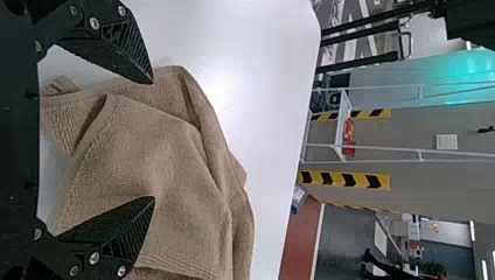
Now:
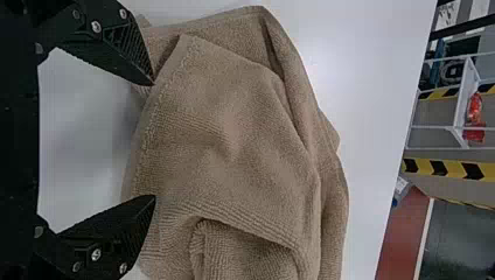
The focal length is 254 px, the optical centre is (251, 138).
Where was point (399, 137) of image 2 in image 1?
[293, 165]
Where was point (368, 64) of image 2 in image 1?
[268, 108]
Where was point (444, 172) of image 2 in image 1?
[330, 181]
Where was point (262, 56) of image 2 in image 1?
[181, 110]
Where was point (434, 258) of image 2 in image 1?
[326, 254]
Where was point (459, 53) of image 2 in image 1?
[337, 85]
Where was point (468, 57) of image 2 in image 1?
[343, 90]
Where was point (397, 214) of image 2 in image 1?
[297, 219]
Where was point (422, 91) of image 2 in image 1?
[313, 114]
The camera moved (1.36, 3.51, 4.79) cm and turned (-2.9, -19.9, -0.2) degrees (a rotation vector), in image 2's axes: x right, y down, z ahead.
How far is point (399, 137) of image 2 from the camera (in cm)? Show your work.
In image 1: (293, 165)
Lens distortion: small
Without the rotation = (293, 165) rotated by (2.9, 19.9, 0.2) degrees = (393, 155)
Disparity in y = 155 - 137 = 18 px
Pixels from centre = 155 - 138 = 17 px
Depth = (focal length * move down - pixels from centre * move ahead) / disparity = (254 * 3.51 - 17 * 4.79) / 18 = (891.54 - 81.43) / 18 = 810.11 / 18 = 45.0 cm
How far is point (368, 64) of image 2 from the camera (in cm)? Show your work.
In image 1: (268, 108)
Lens distortion: small
Without the rotation = (268, 108) rotated by (2.9, 19.9, 0.2) degrees = (363, 92)
Disparity in y = 92 - 64 = 28 px
Pixels from centre = 92 - 138 = -46 px
Depth = (focal length * move down - pixels from centre * move ahead) / disparity = (254 * 3.51 - (-46) * 4.79) / 28 = (891.54 - (-220.34)) / 28 = 1111.88 / 28 = 39.7 cm
